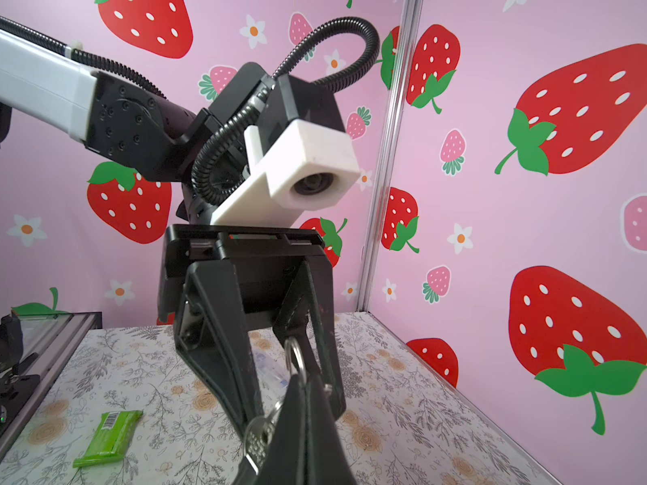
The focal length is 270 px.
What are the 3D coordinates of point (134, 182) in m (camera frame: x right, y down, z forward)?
(-0.436, -0.129, 0.593)

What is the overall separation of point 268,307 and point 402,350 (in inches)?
23.30

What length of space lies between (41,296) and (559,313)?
1.02 meters

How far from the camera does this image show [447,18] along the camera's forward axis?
682 mm

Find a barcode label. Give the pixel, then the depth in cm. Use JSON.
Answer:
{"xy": [111, 420], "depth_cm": 36.8}

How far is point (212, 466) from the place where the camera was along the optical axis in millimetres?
353

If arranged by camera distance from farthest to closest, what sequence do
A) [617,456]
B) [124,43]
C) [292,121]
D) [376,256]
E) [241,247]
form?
[376,256]
[124,43]
[617,456]
[241,247]
[292,121]

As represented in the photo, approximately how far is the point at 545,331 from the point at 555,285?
0.07 m

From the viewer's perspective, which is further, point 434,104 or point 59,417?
point 434,104

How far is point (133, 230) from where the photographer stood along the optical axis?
24.17 inches

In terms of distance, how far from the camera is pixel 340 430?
44.2 cm

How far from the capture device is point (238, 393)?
0.400ft

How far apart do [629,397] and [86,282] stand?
0.98m

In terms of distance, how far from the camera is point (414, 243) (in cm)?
74.6

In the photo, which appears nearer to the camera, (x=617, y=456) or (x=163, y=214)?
(x=617, y=456)

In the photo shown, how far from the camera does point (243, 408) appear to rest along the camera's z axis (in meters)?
0.12

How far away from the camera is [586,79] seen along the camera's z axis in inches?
17.45

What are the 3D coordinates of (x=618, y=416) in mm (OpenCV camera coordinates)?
(397, 221, 400)
